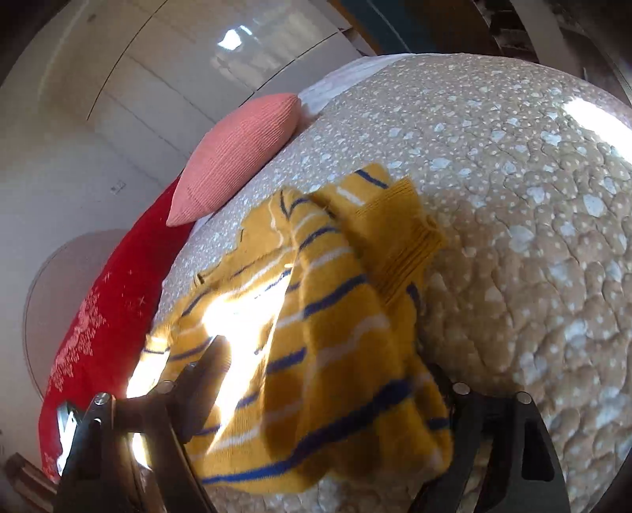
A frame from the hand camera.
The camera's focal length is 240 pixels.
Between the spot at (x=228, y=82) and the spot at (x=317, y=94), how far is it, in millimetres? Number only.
1345

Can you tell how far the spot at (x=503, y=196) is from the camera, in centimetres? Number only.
10.4

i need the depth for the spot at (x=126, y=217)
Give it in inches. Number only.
59.7

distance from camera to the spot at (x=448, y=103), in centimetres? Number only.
17.9

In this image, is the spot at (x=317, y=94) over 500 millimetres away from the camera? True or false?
True.

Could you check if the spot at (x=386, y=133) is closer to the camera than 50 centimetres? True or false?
True.

